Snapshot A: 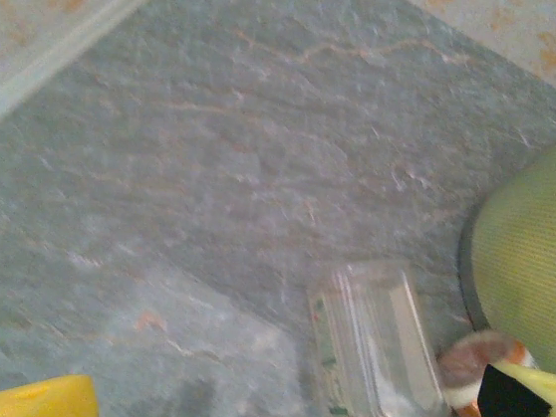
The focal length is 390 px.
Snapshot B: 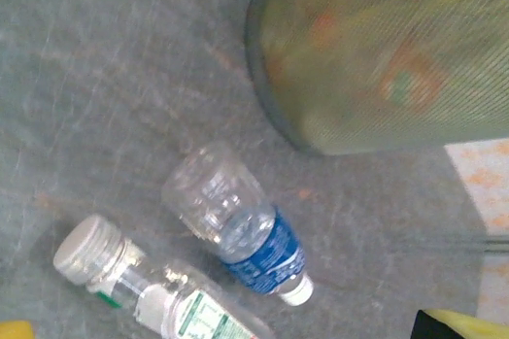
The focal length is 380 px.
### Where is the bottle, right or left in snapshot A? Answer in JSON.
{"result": "right"}

